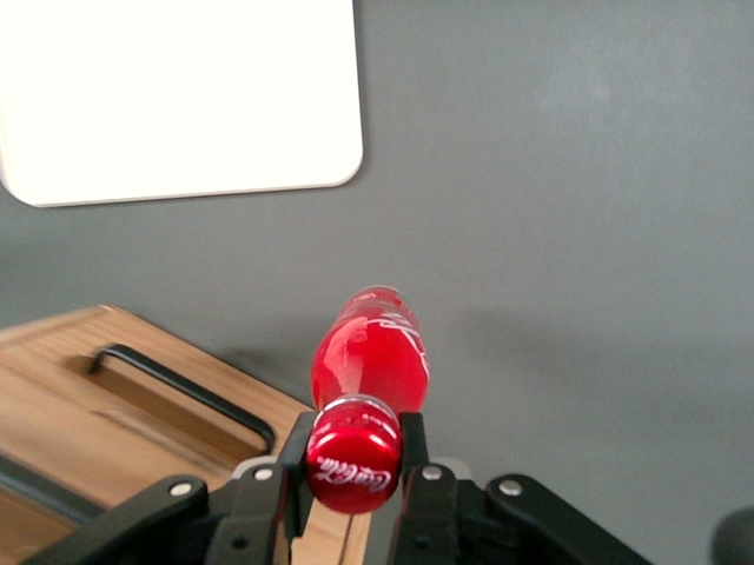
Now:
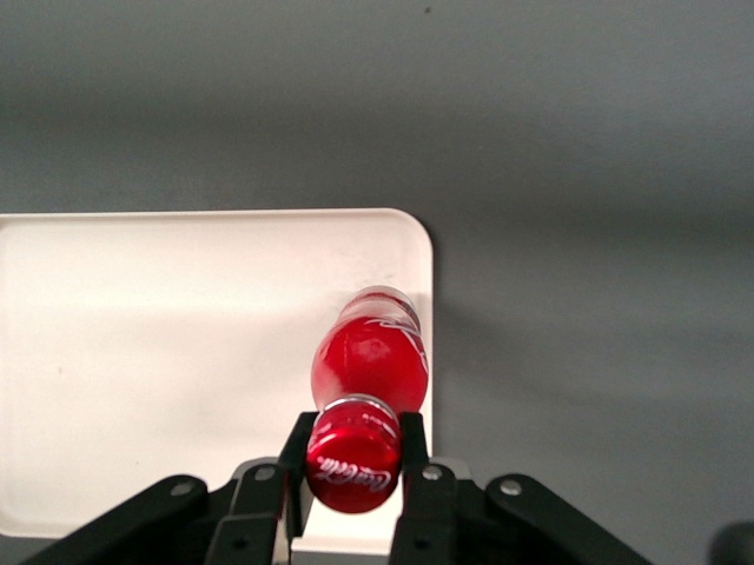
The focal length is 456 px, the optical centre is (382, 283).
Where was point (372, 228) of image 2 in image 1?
out of view
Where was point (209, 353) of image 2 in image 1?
[175, 35]
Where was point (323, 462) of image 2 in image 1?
moved
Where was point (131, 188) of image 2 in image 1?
out of view
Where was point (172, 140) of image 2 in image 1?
out of view
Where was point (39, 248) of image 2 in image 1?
out of view
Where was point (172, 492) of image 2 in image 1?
on the gripper
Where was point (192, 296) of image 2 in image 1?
out of view
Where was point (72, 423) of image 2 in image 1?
[72, 107]
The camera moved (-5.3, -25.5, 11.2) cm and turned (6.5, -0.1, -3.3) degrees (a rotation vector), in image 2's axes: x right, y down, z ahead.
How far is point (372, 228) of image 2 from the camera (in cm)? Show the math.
In image 1: out of view, so can't triangulate
Depth by eye ≈ 33.5 cm
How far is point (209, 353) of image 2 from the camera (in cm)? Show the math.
In image 1: (175, 35)
Lens distortion: small
With the camera's turn undone = (175, 35) rotated by (-6.5, 0.1, 3.3) degrees = (199, 88)
Shift in y = 88 − 353 = -265 px
Pixels from centre = 88 − 283 = -195 px
Depth = (focal length × move down − pixels from centre × move ahead) / shift = (456 × (-25.5) − (-195) × 11.2) / (-265) = (-11628 − (-2184)) / (-265) = -9444 / (-265) = 35.6 cm
